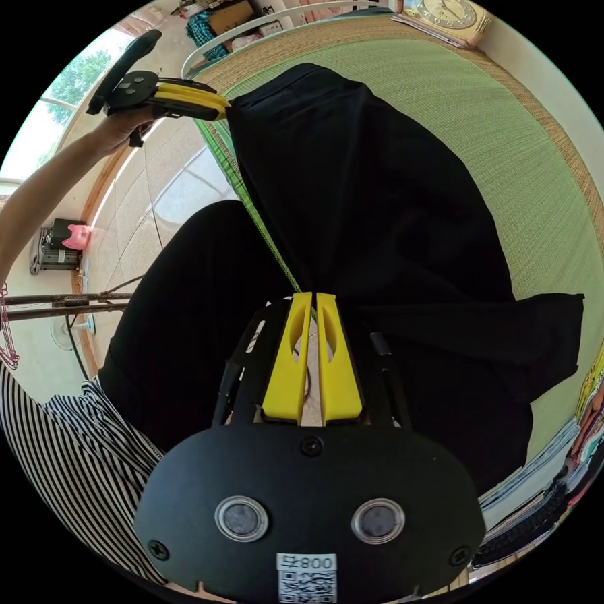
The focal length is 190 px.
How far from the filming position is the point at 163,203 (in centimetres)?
100.1

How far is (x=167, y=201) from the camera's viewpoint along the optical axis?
99.3 cm

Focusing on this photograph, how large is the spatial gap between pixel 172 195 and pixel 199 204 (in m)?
0.31

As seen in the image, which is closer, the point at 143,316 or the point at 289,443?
the point at 289,443

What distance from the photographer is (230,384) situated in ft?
0.23

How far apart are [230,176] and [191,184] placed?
3.671 feet

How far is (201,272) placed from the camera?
20.3cm

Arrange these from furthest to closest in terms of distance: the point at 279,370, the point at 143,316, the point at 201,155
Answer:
the point at 201,155
the point at 143,316
the point at 279,370

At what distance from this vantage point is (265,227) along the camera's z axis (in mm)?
197

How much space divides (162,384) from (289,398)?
213mm

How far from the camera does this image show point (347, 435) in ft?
0.15

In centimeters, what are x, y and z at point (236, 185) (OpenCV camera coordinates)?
(-8.5, -14.8, 20.9)

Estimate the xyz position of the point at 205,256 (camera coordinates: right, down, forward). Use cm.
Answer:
(-11.4, -5.3, 20.4)

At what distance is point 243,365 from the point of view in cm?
7.5

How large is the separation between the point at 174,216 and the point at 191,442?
134.3 centimetres

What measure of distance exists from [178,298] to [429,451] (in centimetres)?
24.1

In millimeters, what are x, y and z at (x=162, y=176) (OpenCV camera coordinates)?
(-1066, -933, 1009)

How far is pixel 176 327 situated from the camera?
0.626ft

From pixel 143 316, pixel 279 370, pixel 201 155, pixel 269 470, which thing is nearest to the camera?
pixel 269 470

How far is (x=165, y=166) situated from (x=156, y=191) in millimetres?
218

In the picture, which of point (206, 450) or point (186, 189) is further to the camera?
point (186, 189)

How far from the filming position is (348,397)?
0.06m

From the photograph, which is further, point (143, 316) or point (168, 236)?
point (168, 236)
